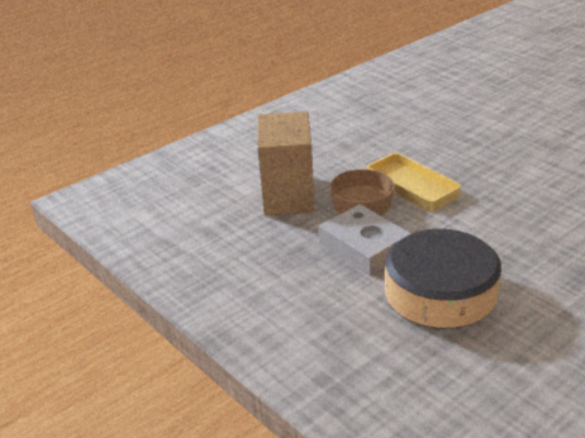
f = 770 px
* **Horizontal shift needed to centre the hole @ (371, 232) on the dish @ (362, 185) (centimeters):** 7.1 cm
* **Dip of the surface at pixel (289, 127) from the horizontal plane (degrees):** 0 degrees
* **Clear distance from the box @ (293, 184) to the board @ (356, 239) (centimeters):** 3.7 cm
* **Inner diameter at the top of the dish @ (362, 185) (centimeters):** 5.4 cm
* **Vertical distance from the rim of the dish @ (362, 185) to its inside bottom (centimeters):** 1.6 cm
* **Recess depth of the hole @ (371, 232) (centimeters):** 0.5 cm
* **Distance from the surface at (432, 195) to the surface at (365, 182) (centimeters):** 6.3 cm
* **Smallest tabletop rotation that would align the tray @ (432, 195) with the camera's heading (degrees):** 37 degrees
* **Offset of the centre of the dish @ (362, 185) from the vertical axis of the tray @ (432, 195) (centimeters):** 5.5 cm
